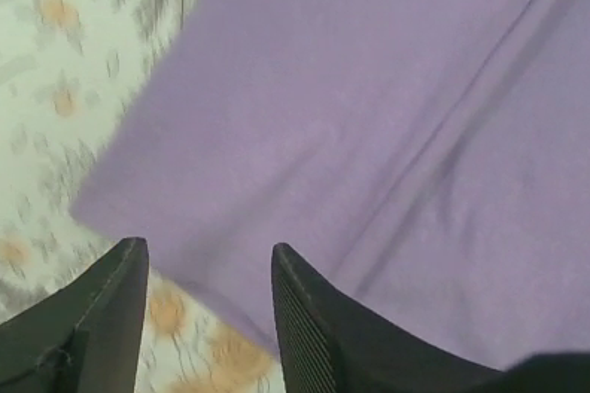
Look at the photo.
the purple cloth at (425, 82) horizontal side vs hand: right
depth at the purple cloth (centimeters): 23.8
